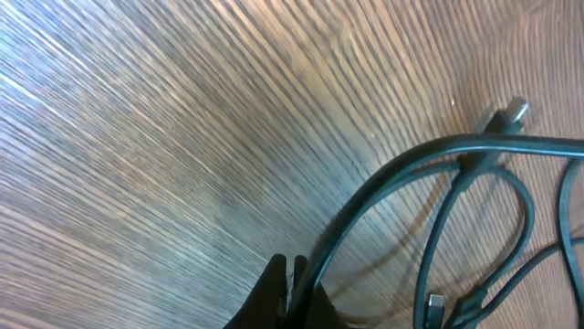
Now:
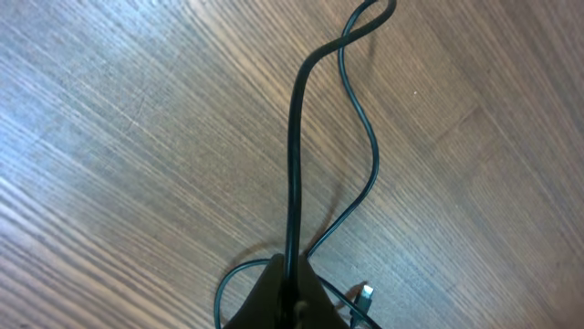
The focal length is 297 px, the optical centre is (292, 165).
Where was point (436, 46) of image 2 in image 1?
out of view
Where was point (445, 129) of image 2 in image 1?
out of view
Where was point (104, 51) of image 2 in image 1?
out of view
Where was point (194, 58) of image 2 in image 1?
out of view
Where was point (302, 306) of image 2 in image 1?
on the gripper
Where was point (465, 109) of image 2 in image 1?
out of view
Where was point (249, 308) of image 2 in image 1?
on the gripper
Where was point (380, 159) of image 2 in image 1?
out of view
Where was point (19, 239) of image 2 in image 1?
out of view
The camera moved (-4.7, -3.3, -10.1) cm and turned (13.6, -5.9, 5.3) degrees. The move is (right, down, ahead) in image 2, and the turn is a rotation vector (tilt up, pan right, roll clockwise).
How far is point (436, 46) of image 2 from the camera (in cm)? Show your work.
In image 1: out of view, so can't triangulate
Depth by eye: about 17.6 cm
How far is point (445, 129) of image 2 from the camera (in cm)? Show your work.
In image 1: out of view, so can't triangulate
Depth by eye: about 19.1 cm
